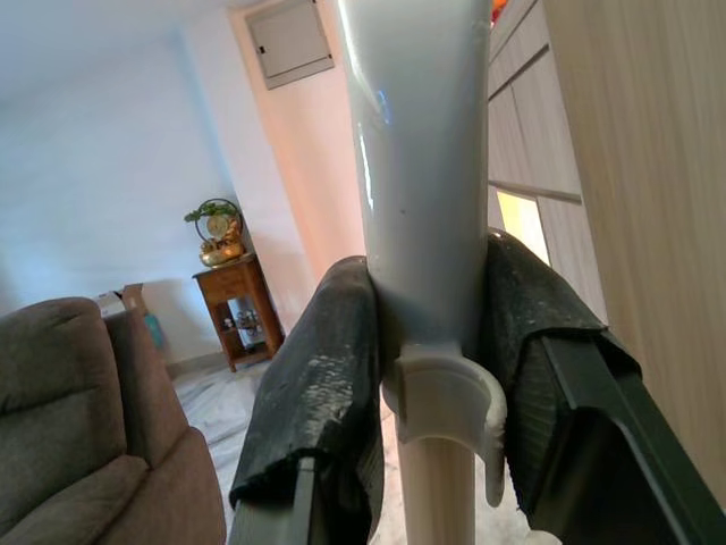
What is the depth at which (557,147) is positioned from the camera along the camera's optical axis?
1.138 meters

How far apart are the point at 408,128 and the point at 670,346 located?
49.54 inches

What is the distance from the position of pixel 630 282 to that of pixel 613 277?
0.038 m

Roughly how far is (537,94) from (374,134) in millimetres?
1244

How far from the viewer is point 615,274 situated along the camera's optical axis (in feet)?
3.443

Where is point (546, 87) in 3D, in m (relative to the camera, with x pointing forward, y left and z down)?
(1.081, -0.428, -0.423)

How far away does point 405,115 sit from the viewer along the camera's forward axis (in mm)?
70

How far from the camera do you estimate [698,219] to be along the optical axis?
3.256 ft

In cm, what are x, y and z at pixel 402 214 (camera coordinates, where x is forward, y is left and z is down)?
(7.4, -0.6, -0.9)

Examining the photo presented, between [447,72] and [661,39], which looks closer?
[447,72]

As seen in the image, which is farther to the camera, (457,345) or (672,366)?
(672,366)

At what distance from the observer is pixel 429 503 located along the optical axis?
10.6 cm

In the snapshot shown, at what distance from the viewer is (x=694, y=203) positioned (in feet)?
3.230

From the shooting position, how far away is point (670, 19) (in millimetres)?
909

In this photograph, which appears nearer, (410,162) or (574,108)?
(410,162)

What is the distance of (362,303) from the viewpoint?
7.2cm

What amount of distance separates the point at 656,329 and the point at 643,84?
54.8 centimetres

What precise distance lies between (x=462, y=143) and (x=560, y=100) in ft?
3.504

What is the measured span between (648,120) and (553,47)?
25.0 cm

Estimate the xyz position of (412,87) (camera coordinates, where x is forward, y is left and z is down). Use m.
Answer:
(0.069, -0.007, -0.027)

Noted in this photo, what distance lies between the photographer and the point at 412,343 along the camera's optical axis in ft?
0.257
